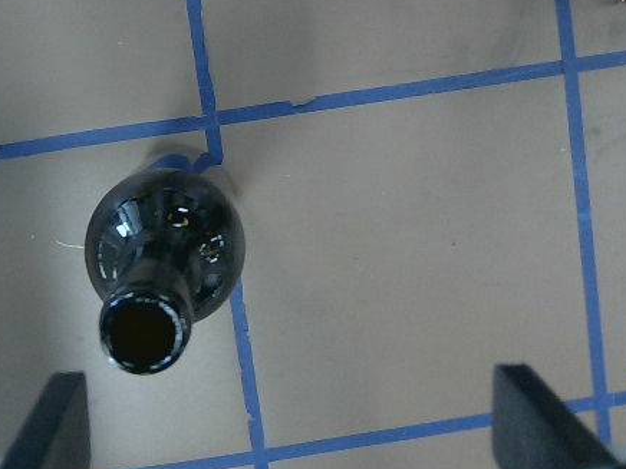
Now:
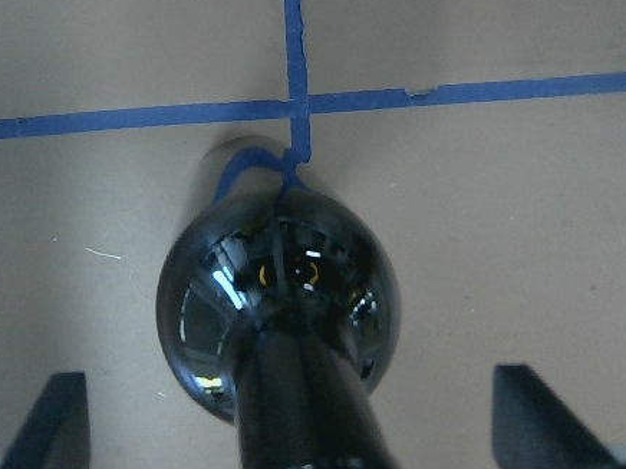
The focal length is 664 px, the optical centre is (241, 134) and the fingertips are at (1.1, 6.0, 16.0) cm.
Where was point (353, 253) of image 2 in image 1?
[211, 210]
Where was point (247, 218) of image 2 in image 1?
[141, 188]
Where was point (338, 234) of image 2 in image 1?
[203, 200]
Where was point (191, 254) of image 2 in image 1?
[103, 215]
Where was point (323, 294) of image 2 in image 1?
[187, 234]
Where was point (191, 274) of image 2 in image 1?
[102, 229]
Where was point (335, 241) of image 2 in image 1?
[200, 203]
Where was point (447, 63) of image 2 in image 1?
[320, 79]
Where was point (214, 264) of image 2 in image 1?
[117, 220]
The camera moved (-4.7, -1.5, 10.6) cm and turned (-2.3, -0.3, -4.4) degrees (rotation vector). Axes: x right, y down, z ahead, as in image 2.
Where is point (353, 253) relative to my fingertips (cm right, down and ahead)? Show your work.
Same point in image 1: (211, 210)
Lens distortion: small
Corrected for the turn = (211, 210) rotated by (2.3, 0.3, 4.4) degrees = (210, 181)
Shift in x = 210 - 353 = -143 px
Pixels from centre = 210 - 241 = -31 px
Depth = (focal length × move right - pixels from centre × move ahead) / shift = (664 × (-4.7) - (-31) × 10.6) / (-143) = (-3120.8 - (-328.6)) / (-143) = -2792.2 / (-143) = 19.5 cm
Right of the camera = (x - centre x) × depth / focal length = (353 - 241) × 19.5 / 664 = 3.3 cm
Down from the camera = (y - centre y) × depth / focal length = (253 - 134) × 19.5 / 664 = 3.5 cm
From the fingertips = (right, down, depth) - fingertips = (3.3, 3.5, 19.5) - (1.1, 6.0, 16.0) = (2.2, -2.5, 3.5) cm
Would the fingertips close on that exact spot? no
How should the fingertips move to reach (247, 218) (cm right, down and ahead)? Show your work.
Same point in image 1: (141, 188)
Lens distortion: small
Corrected for the turn = (141, 188) rotated by (2.3, 0.3, 4.4) degrees = (142, 154)
Shift in x = 142 - 247 = -105 px
Pixels from centre = 142 - 241 = -99 px
Depth = (focal length × move right - pixels from centre × move ahead) / shift = (664 × (-4.7) - (-99) × 10.6) / (-105) = (-3120.8 - (-1049.4)) / (-105) = -2071.4 / (-105) = 19.7 cm
Right of the camera = (x - centre x) × depth / focal length = (247 - 241) × 19.7 / 664 = 0.2 cm
Down from the camera = (y - centre y) × depth / focal length = (218 - 134) × 19.7 / 664 = 2.5 cm
From the fingertips = (right, down, depth) - fingertips = (0.2, 2.5, 19.7) - (1.1, 6.0, 16.0) = (-0.9, -3.5, 3.7) cm
Would the fingertips close on that exact spot? no
